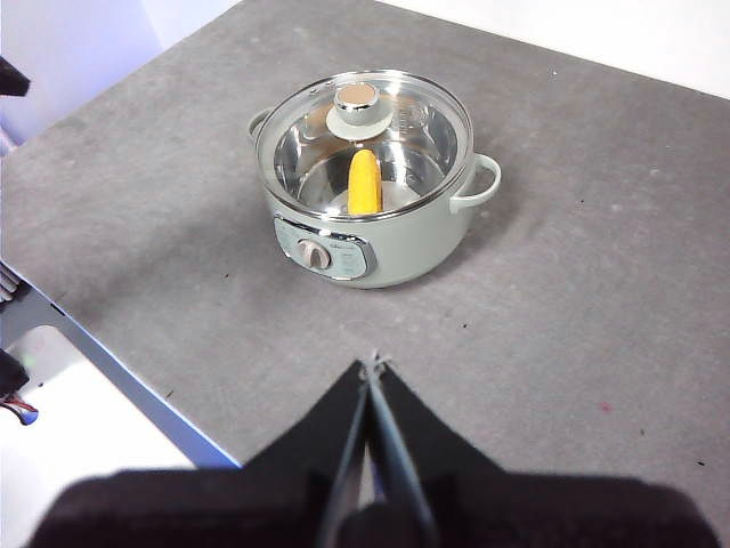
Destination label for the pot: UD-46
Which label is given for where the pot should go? UD-46
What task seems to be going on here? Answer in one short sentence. A robot seems to be working with a lidded pot that has a yellow item inside it.
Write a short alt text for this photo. A robot gripper points toward a pale green electric pot with a glass lid on a grey tabletop.
The pot at (378, 246) width? About 243 millimeters across.
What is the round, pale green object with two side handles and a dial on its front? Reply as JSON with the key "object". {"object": "electric cooking pot"}
